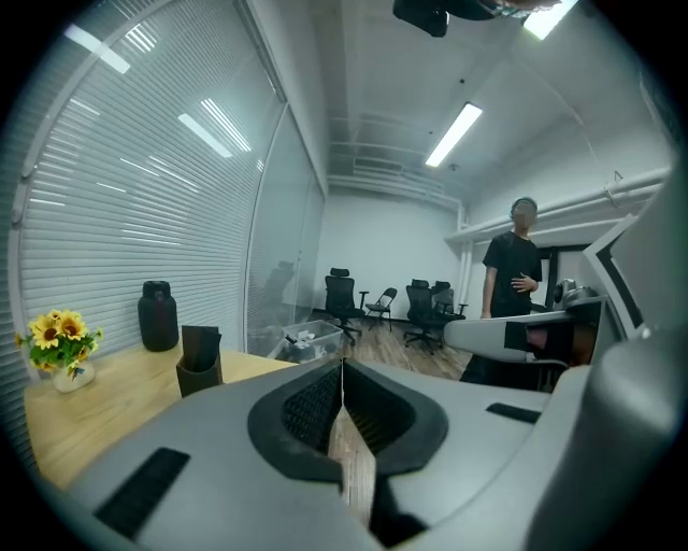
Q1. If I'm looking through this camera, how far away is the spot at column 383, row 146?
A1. The estimated depth of the spot at column 383, row 146 from the camera is 215 cm.

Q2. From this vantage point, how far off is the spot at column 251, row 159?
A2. The range from the camera to the spot at column 251, row 159 is 81 cm.

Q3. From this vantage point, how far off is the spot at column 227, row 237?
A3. The camera is separated from the spot at column 227, row 237 by 78 cm.

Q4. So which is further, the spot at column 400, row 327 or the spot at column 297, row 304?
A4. Of the spot at column 400, row 327 and the spot at column 297, row 304, the one sitting further away is the spot at column 400, row 327.

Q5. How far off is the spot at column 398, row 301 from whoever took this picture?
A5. The distance between the lens and the spot at column 398, row 301 is 336 cm.

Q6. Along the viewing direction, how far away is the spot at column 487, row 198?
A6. Along the camera's viewing axis, the spot at column 487, row 198 is 237 cm out.

